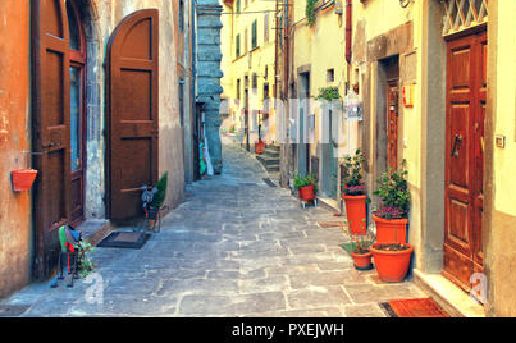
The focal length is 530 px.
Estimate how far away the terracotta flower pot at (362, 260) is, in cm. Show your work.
Endpoints: (350, 255), (371, 255)
True size ≈ 23.0 cm
Size in pixels = 371 − 350 = 21 px
Distance from the camera = focal length × true size / size in pixels = 530 × 23.0 / 21 = 580.5 cm
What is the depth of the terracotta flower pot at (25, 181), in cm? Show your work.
Endpoints: (10, 176), (37, 176)
True size ≈ 22.7 cm
Size in pixels = 37 − 10 = 27 px
Distance from the camera = focal length × true size / size in pixels = 530 × 22.7 / 27 = 445.6 cm
